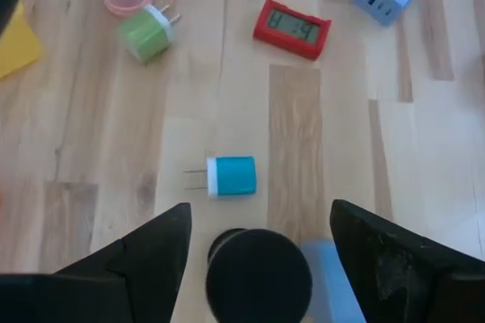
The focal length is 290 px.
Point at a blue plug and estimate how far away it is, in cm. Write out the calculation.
Pixel: (232, 176)
Opposite edges: (206, 177), (256, 175)
Span in pixels = √((256 − 206)² + (177 − 175)²) = 50 px
Actual span ≈ 3.5 cm
Distance = focal length × actual span ÷ span in pixels = 290 × 3.5 ÷ 50 = 20.3 cm
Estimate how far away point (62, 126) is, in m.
0.229
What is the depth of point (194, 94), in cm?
24.5
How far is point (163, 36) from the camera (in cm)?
23.3
